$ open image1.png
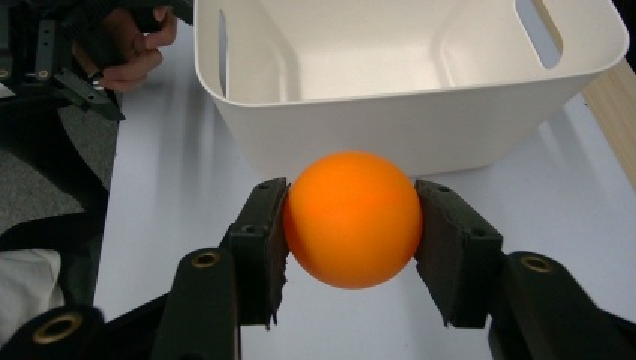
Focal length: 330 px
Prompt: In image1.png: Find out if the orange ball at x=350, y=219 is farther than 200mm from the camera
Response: no

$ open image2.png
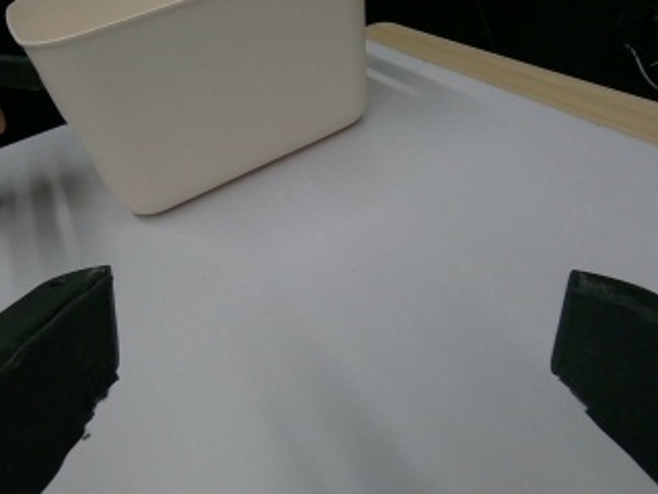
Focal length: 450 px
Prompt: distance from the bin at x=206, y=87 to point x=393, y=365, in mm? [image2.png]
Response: ~227mm

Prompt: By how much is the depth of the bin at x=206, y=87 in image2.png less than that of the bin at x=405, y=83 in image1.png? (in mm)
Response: 51mm

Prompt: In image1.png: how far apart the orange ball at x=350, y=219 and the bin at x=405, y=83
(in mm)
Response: ~321mm

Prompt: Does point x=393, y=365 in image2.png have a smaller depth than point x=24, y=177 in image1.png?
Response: yes

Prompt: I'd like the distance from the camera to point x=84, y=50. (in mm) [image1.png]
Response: ~278mm

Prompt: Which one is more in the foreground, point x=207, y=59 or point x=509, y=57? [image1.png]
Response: point x=207, y=59

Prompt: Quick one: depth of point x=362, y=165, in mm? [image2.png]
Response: ~371mm

